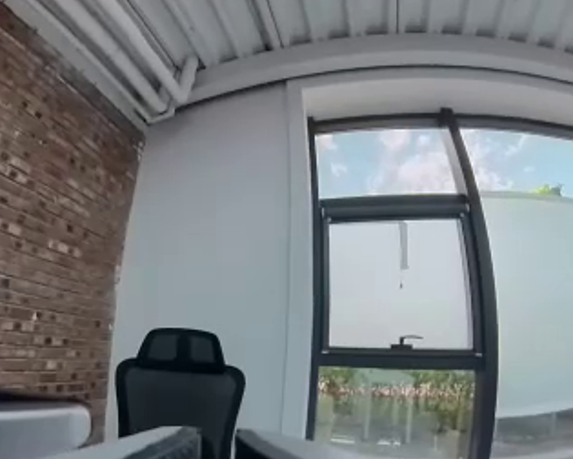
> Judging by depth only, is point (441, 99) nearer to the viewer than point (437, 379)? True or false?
false
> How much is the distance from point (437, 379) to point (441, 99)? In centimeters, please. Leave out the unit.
163.6
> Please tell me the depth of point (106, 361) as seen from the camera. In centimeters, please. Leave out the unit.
119.2
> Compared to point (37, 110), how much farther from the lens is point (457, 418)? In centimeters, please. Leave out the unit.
17.5
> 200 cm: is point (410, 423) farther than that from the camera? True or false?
false
